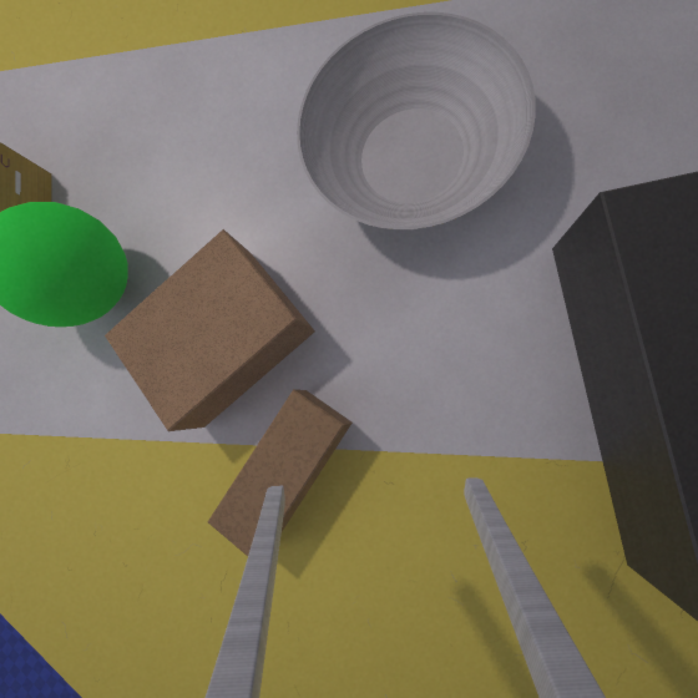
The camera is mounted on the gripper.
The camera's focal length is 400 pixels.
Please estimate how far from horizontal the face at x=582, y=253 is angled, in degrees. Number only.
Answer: 90
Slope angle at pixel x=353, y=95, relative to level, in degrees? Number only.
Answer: 45
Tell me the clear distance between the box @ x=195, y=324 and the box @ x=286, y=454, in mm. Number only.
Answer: 22
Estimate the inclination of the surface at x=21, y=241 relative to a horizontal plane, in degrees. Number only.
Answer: 23
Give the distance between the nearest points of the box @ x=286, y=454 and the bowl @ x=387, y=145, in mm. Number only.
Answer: 87
